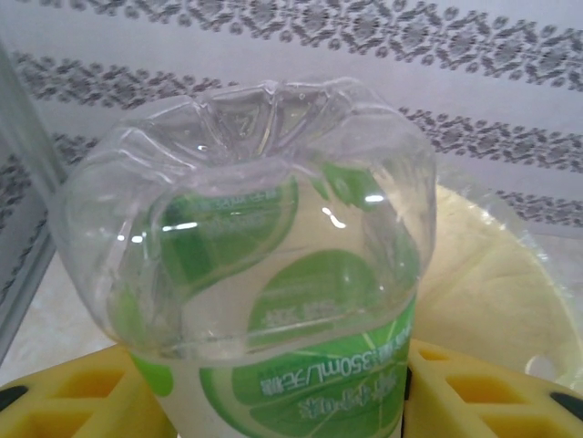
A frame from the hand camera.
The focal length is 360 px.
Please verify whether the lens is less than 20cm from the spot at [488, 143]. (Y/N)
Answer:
N
